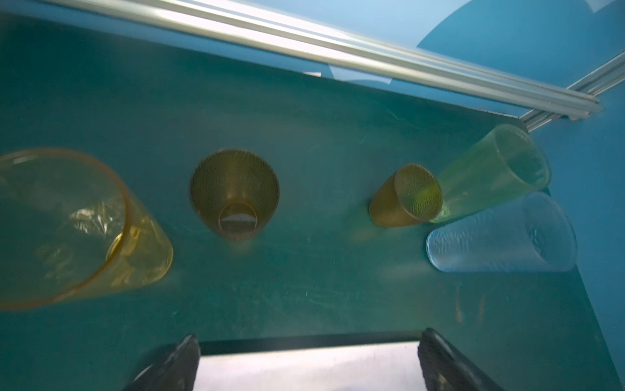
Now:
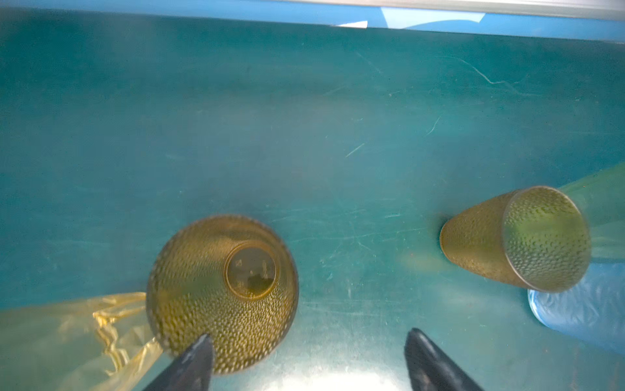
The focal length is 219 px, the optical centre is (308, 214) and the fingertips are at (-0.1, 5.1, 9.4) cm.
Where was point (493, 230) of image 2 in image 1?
[392, 191]
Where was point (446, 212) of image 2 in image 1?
[371, 194]
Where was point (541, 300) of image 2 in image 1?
[433, 250]
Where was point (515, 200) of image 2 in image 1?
[399, 173]
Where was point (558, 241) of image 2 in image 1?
[427, 194]
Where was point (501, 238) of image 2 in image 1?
[396, 194]
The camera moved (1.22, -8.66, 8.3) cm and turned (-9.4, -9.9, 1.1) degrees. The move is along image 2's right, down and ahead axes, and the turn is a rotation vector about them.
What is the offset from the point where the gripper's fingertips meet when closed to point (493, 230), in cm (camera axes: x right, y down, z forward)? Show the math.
Same point in image 1: (392, 191)
Lens distortion: small
Corrected for the turn = (392, 191) rotated by (9.4, 9.9, -1.1) degrees = (442, 148)
Parallax in y = 148 - 230 = -82 px
Pixels from centre = 148 - 214 = -66 px
Depth = (focal length * move down - pixels from centre * move ahead) / parallax = (219 * (-8.66) - (-66) * 8.3) / (-82) = (-1896.54 - (-547.8)) / (-82) = -1348.74 / (-82) = 16.4 cm
Right of the camera = (x - centre x) * depth / focal length = (493 - 308) * 16.4 / 219 = 13.9 cm
Down from the camera = (y - centre y) * depth / focal length = (230 - 214) * 16.4 / 219 = 1.2 cm
From the fingertips = (right, down, depth) - fingertips = (13.9, 1.2, 16.4) - (-0.1, 5.1, 9.4) = (14.0, -3.9, 7.0) cm
Between the fingers? no
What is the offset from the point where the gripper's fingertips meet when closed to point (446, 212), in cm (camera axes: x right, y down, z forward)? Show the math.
Same point in image 1: (371, 194)
Lens distortion: small
Corrected for the turn = (371, 194) rotated by (9.4, 9.9, -1.1) degrees = (417, 152)
Parallax in y = 152 - 212 = -60 px
Pixels from centre = 152 - 214 = -62 px
Depth = (focal length * move down - pixels from centre * move ahead) / parallax = (219 * (-8.66) - (-62) * 8.3) / (-60) = (-1896.54 - (-514.6)) / (-60) = -1381.94 / (-60) = 23.0 cm
Right of the camera = (x - centre x) * depth / focal length = (446 - 308) * 23.0 / 219 = 14.5 cm
Down from the camera = (y - centre y) * depth / focal length = (212 - 214) * 23.0 / 219 = -0.2 cm
From the fingertips = (right, down, depth) - fingertips = (14.5, -0.2, 23.0) - (-0.1, 5.1, 9.4) = (14.6, -5.3, 13.6) cm
Between the fingers? no
